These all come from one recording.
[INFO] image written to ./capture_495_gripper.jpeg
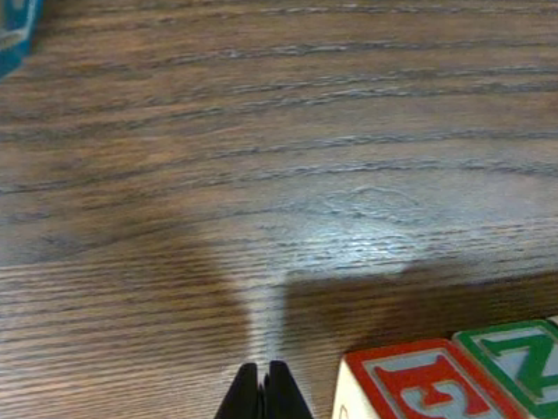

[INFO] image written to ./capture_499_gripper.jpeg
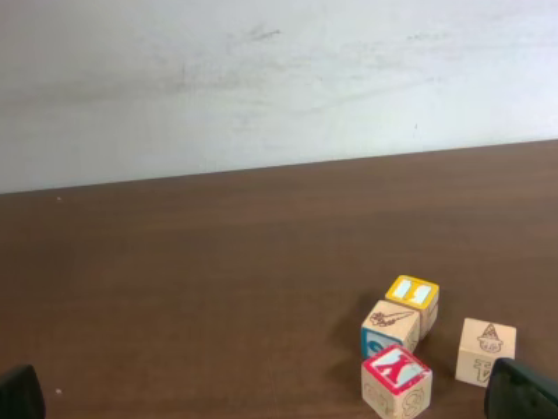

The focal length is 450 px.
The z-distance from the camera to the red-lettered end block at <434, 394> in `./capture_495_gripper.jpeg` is 0.10m.
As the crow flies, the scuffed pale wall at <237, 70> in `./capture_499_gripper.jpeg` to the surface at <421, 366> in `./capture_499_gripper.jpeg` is 0.43m.
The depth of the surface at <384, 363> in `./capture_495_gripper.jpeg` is 0.11m.
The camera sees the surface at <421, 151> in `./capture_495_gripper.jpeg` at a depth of 0.09m.
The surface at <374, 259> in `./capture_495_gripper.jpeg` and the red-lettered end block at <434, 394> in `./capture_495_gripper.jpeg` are 0.03m apart.
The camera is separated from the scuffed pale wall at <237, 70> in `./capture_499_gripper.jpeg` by 0.57m.
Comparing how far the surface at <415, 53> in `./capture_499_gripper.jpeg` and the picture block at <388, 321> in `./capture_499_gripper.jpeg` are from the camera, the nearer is the picture block at <388, 321> in `./capture_499_gripper.jpeg`.
